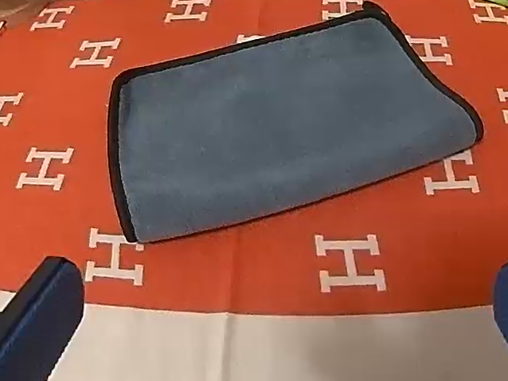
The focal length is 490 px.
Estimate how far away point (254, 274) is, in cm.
33.6
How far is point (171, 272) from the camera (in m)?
0.338
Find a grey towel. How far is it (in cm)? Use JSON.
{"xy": [275, 124], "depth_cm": 40.8}
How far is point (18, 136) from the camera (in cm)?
42.3
